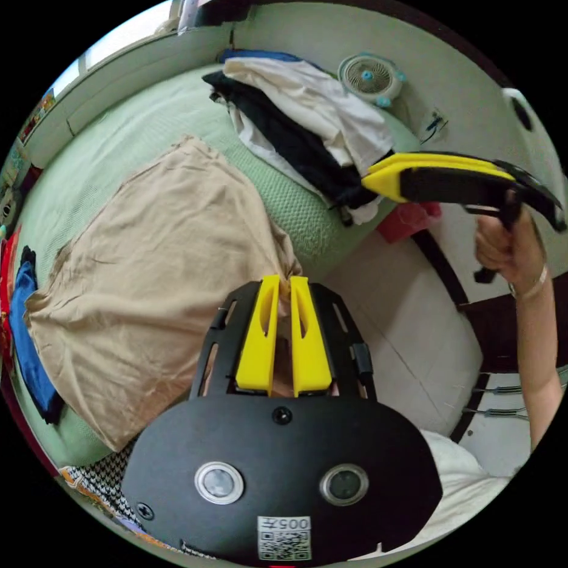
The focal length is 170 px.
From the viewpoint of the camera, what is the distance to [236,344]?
0.075 metres

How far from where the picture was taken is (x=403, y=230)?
0.715 m

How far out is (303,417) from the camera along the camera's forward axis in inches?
1.77

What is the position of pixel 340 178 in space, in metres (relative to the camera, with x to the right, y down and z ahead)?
(0.080, -0.151, 0.209)

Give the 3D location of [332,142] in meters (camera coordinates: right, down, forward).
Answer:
(0.067, -0.200, 0.185)

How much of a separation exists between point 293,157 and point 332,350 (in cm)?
25.4

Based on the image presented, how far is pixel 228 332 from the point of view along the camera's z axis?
80mm

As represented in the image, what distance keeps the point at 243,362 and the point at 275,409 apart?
27 mm

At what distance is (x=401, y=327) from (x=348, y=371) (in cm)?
97.9

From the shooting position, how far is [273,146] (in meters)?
0.216

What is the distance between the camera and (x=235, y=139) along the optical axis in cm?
24.9

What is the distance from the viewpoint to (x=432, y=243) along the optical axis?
87.2 cm

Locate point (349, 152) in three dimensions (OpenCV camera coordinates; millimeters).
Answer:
(95, -192, 192)

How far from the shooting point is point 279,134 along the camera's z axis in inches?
7.70

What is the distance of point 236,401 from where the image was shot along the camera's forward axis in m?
0.049

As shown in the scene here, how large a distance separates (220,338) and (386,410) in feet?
0.255
